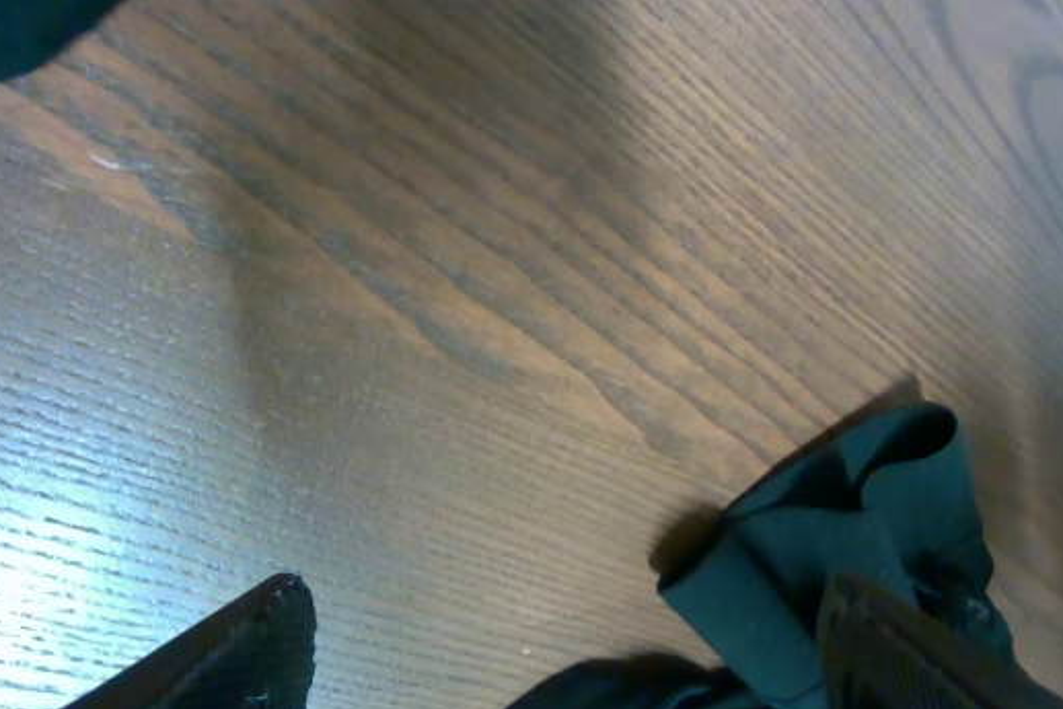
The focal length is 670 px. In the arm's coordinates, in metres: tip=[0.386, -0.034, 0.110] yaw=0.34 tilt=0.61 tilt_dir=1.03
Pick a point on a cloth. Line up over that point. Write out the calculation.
Cloth: pixel (864, 512)
Going straight down, the gripper lands at: (359, 448)
Offset right in the picture: about 0.210 m
Offset up in the picture: about -0.043 m
Picture right, in the arm's axes = (cos(yaw), sin(yaw)) = (cos(0.34), sin(0.34)) = (0.943, 0.333)
Picture up, in the arm's axes = (-sin(yaw), cos(yaw)) = (-0.333, 0.943)
Move = offset right * picture right + offset up * picture up = 0.210 * (0.943, 0.333) + (-0.043) * (-0.333, 0.943) = (0.212, 0.029) m
New position = tip + move = (0.386, -0.034) + (0.212, 0.029) = (0.598, -0.005) m
Length of the move = sqrt(0.212^2 + 0.029^2) = 0.214 m
Lined up before the move (within 0.02 m)? 0.214 >= 0.02, so no
